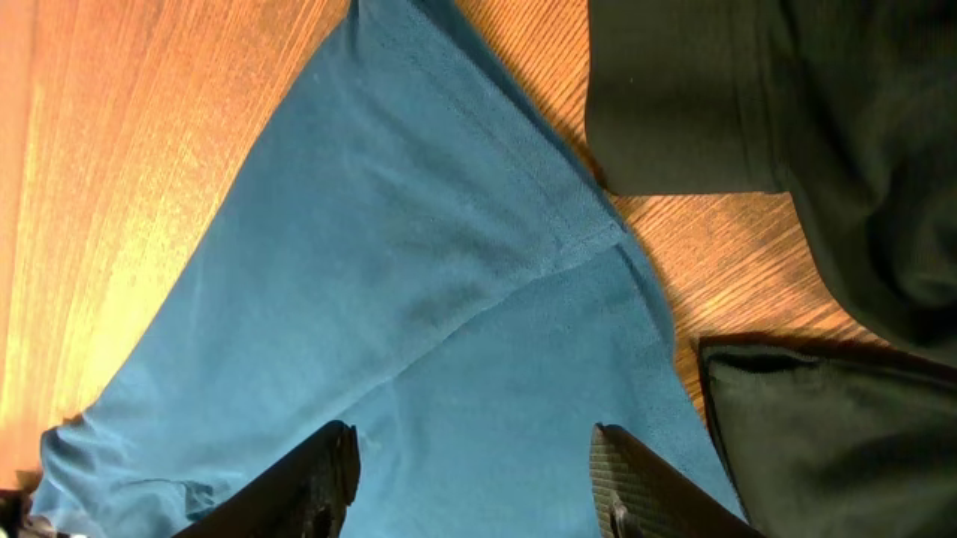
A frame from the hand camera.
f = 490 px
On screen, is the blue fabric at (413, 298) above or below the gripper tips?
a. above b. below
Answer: a
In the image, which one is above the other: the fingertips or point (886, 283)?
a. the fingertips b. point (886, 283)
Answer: b
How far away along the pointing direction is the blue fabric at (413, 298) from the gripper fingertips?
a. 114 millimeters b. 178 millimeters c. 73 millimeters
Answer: b
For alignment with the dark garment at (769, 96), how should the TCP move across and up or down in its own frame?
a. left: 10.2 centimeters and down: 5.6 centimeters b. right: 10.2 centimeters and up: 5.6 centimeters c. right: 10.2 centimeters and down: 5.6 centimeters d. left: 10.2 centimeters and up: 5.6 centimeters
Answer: b
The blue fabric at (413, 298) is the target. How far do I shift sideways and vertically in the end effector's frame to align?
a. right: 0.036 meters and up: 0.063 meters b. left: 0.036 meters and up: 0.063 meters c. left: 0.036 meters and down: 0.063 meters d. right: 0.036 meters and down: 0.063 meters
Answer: c
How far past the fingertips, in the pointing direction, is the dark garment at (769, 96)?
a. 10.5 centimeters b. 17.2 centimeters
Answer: a
